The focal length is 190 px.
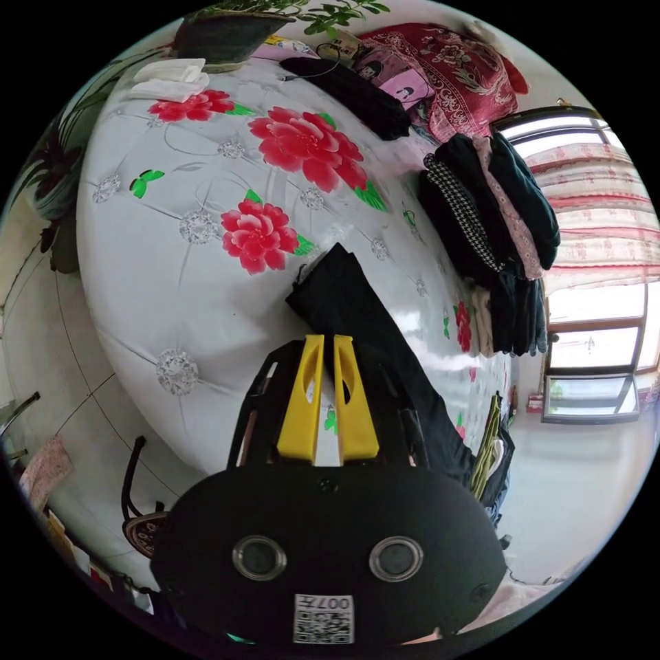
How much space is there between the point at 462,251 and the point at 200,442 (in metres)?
0.592

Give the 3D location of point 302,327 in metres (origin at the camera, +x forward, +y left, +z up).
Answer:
(0.188, 0.029, 0.007)

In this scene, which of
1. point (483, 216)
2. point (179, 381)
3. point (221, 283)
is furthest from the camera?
point (483, 216)

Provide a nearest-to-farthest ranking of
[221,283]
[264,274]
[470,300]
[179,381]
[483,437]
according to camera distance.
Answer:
[179,381]
[221,283]
[264,274]
[470,300]
[483,437]

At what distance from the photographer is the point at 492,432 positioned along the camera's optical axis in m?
0.681

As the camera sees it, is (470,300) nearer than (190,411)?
No

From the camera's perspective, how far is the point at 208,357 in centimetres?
13.0

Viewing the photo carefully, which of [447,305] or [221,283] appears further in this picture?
[447,305]

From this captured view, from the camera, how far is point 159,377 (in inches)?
4.25

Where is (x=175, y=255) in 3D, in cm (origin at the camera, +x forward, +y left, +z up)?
(11.5, 12.3, 6.2)

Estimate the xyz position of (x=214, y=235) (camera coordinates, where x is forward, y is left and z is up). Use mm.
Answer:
(134, 100, 84)

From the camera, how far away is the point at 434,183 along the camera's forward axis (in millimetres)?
306

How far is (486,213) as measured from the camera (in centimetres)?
28.0

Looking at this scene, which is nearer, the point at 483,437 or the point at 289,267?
the point at 289,267

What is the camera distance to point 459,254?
408 mm

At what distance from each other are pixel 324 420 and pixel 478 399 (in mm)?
663

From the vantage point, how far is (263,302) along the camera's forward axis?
0.161 m

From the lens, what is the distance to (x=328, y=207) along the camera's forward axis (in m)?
0.210

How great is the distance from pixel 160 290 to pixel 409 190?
484mm

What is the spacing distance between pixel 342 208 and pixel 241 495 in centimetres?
28.3

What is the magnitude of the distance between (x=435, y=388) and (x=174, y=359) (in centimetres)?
40.3

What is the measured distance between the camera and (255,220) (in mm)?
158

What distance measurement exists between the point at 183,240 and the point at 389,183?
36.4cm
